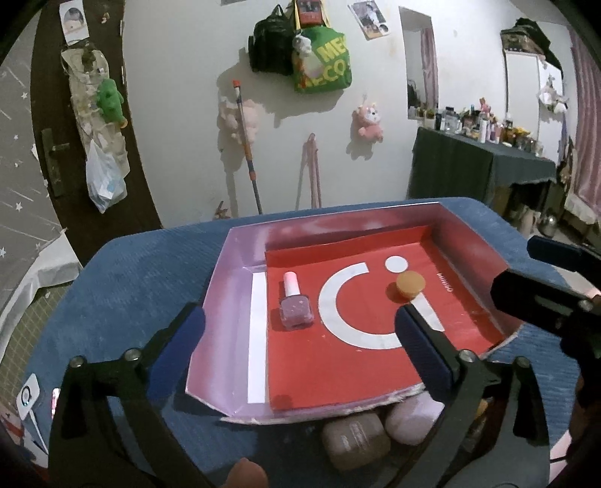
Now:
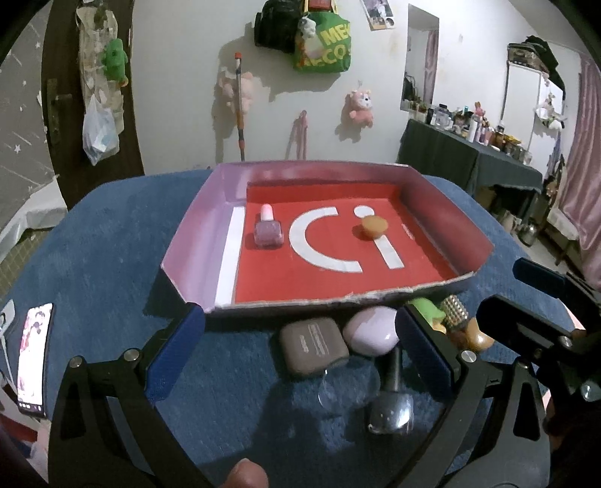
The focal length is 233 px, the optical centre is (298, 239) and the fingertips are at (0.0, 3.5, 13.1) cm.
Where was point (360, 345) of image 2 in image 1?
[403, 438]
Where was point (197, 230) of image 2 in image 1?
[217, 315]
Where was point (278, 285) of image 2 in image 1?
[314, 379]
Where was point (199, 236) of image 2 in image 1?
[220, 320]
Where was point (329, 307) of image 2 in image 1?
[371, 409]
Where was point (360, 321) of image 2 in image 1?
[403, 413]
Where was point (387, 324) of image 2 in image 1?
[430, 411]
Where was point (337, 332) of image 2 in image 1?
[379, 425]
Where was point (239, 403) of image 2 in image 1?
out of view
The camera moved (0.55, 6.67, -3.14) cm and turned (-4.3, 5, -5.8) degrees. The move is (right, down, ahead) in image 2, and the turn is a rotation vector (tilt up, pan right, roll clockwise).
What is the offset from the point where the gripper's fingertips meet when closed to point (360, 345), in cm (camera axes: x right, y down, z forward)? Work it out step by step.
Same point in image 1: (403, 438)
Lens distortion: too large to triangulate
Estimated depth: about 16.1 cm
Right of the camera: about 4.8 cm
Down from the camera: about 8.1 cm
From the fingertips = (right, down, depth) - fingertips = (4.8, 8.1, 16.1) - (0.0, 3.5, 13.1) = (4.8, 4.6, 3.0) cm
Between the fingers? no
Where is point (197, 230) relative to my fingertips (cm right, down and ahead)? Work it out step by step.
Same point in image 1: (217, 315)
Lens distortion: too large to triangulate
Estimated depth: about 23.2 cm
Right of the camera: about -10.8 cm
Down from the camera: about -1.0 cm
From the fingertips = (right, down, depth) - fingertips = (-10.8, -1.0, 23.2) - (0.0, 3.5, 13.1) = (-10.8, -4.5, 10.1) cm
Between the fingers? no
